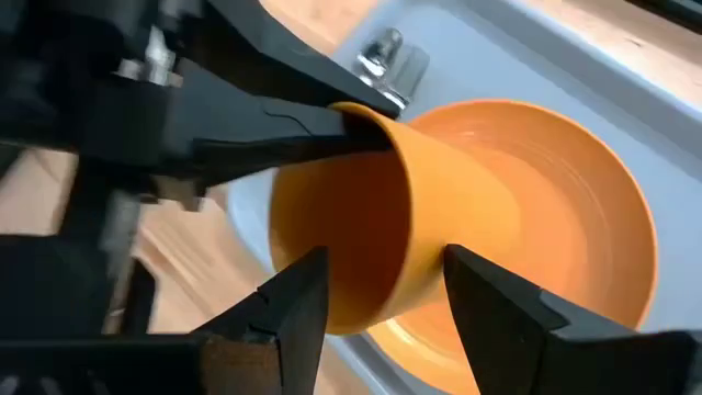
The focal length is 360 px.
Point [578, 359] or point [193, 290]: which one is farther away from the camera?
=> point [193, 290]
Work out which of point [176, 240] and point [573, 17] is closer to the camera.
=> point [573, 17]
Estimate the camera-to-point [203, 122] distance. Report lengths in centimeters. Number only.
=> 9.8
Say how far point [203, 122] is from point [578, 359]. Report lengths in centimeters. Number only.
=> 9.9
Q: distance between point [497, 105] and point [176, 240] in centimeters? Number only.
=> 37.8
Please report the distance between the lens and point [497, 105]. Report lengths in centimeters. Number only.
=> 31.2
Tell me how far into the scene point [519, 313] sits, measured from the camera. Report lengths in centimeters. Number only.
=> 6.6
